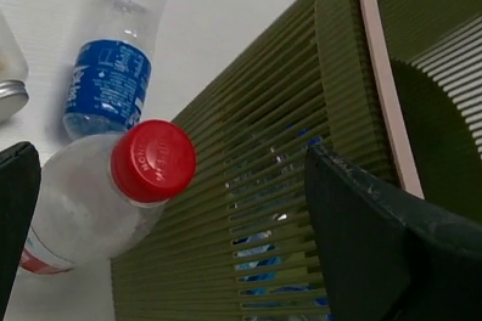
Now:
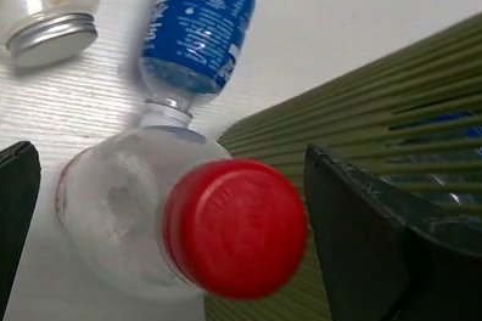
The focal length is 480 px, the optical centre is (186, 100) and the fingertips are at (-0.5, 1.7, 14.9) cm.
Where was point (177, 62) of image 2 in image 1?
[95, 113]
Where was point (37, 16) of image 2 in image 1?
out of view
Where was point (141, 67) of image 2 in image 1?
[65, 123]
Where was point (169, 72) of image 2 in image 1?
[89, 123]
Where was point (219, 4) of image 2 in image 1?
[124, 68]
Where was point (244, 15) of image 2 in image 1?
[143, 76]
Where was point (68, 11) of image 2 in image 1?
[5, 79]
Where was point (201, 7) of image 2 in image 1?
[110, 71]
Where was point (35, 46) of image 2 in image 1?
out of view
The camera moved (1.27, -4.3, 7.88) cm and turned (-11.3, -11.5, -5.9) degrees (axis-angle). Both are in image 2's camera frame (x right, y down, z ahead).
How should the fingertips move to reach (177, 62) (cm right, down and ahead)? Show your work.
Match in image 1: (95, 113)
Lens distortion: small
Without the rotation = (95, 113) rotated by (11.3, 11.5, 5.9) degrees = (196, 13)
Disparity in y = 13 − 62 = -49 px
Pixels from centre = 13 − 100 = -87 px
Depth = (focal length × move down − pixels from centre × move ahead) ÷ disparity = (480 × (-4.3) − (-87) × 7.88) ÷ (-49) = (-2064 − (-685.56)) ÷ (-49) = -1378.44 ÷ (-49) = 28.1 cm
Right of the camera = (x − centre x) × depth ÷ focal length = (177 − 186) × 28.1 ÷ 480 = -0.5 cm
Down from the camera = (y − centre y) × depth ÷ focal length = (62 − 100) × 28.1 ÷ 480 = -2.2 cm
Offset = (right, down, depth) − fingertips = (-0.5, -2.2, 28.1) − (-0.5, 1.7, 14.9) = (0.0, -3.9, 13.2) cm
Would the fingertips close on that exact spot? no
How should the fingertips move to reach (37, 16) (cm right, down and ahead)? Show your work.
Match in image 1: out of view, so can't triangulate
Estimated depth ≈ 26.6 cm
Right of the camera = (x − centre x) × depth ÷ focal length = (37 − 186) × 26.6 ÷ 480 = -8.3 cm
Down from the camera = (y − centre y) × depth ÷ focal length = (16 − 100) × 26.6 ÷ 480 = -4.7 cm
Offset = (right, down, depth) − fingertips = (-8.3, -4.7, 26.6) − (-0.5, 1.7, 14.9) = (-7.8, -6.4, 11.7) cm
Would the fingertips close on that exact spot? no
